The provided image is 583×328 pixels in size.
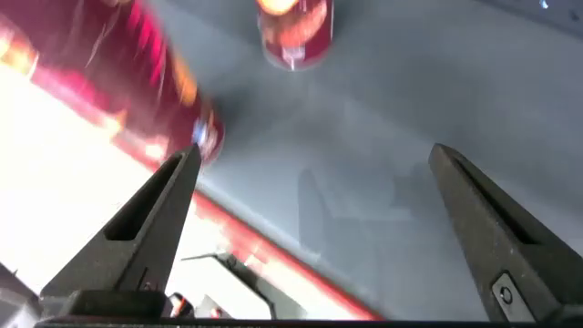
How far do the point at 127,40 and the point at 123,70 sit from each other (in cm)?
1.4

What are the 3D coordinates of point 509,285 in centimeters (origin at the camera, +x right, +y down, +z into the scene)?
(5.6, 3.0, 7.6)

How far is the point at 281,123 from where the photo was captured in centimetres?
26.1

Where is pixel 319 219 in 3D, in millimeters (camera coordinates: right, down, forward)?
(22, 40, 232)

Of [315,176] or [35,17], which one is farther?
[315,176]

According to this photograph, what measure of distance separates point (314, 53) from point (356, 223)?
0.154 m

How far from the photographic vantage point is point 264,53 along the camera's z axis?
0.283 metres

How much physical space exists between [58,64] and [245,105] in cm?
15.7

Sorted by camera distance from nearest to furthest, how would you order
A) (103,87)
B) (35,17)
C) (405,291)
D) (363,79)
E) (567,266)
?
1. (567,266)
2. (35,17)
3. (103,87)
4. (405,291)
5. (363,79)

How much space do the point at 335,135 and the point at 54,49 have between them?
0.190 meters

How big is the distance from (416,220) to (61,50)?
0.233 meters

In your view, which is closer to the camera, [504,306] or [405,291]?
[504,306]

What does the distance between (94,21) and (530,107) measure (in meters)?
0.308

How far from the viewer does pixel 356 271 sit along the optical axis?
0.218 meters

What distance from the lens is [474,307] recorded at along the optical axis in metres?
0.205

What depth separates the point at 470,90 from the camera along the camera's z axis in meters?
0.257

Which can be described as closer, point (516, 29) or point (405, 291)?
point (405, 291)

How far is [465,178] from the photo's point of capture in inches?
3.85

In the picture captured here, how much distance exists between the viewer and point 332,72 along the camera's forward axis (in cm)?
27.3

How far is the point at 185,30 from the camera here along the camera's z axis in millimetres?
304

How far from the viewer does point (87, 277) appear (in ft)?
0.215

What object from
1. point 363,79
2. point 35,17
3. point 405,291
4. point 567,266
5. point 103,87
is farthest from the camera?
point 363,79

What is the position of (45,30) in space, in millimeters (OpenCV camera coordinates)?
(-90, -51, 109)
